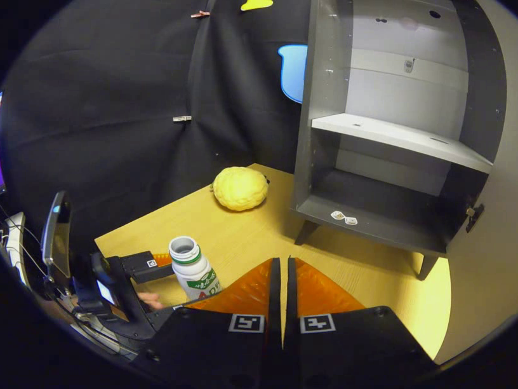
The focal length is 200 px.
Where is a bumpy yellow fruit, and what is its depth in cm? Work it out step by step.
Pixel: (241, 184)
Endpoints: (212, 189), (267, 189)
Span in the image = 267 − 212 = 55 px
Actual span ≈ 18.3 cm
Depth = focal length × actual span ÷ span in the image = 200 × 18.3 ÷ 55 = 66.5 cm
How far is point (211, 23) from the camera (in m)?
0.789
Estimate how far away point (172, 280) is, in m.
0.368
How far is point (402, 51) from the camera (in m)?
0.426
